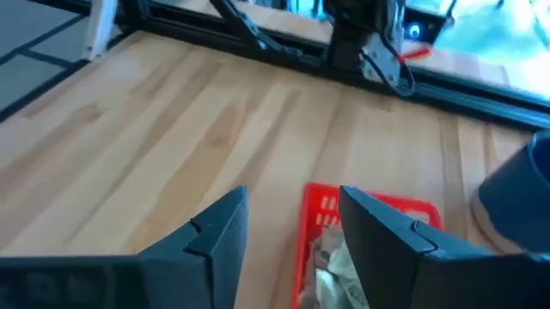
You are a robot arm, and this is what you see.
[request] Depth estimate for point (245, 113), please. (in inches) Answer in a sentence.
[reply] Point (245, 113) appears at a camera distance of 14.6 inches.
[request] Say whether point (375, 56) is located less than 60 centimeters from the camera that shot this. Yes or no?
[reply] yes
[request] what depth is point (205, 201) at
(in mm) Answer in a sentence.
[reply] Point (205, 201) has a depth from the camera of 285 millimeters.
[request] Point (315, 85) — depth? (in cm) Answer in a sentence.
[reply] Measured from the camera, point (315, 85) is 41.9 centimeters away.
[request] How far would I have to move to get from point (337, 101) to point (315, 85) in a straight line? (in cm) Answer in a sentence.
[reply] The direct distance between point (337, 101) and point (315, 85) works out to 4.5 centimeters.
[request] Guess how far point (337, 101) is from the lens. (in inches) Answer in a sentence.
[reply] From where the picture was taken, point (337, 101) is about 15.6 inches away.
